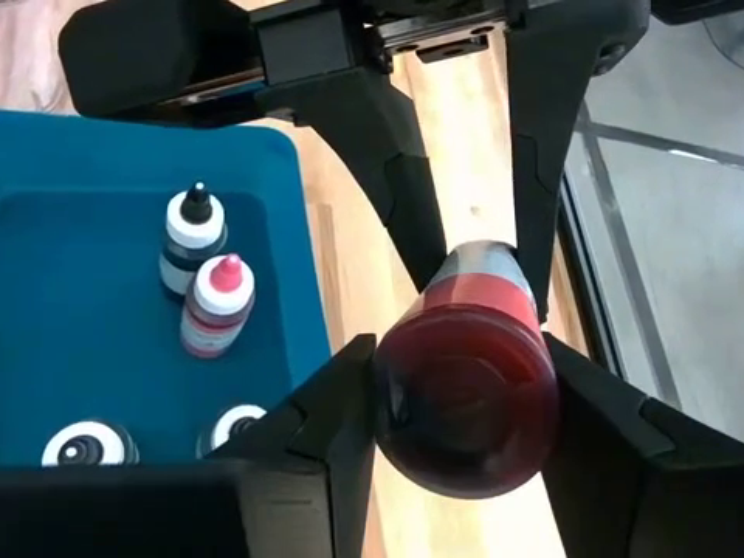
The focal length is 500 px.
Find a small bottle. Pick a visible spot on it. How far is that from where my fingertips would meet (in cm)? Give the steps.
Where the fingertips would meet: pixel (462, 360), depth ≈ 10.9 cm
Small bottle: pixel (220, 292), depth ≈ 24.3 cm
Forward = object depth - fingertip depth = 24.3 - 10.9 = 13.4 cm
Right of the fingertips ≈ -10.4 cm
Down from the fingertips ≈ -1.0 cm
Total distance = √(forward² + right² + down²) = √(13.4² + (-10.4)² + (-1.0)²) = 17.0 cm
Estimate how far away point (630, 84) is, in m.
2.321
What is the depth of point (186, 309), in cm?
26.6
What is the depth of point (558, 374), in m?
0.084
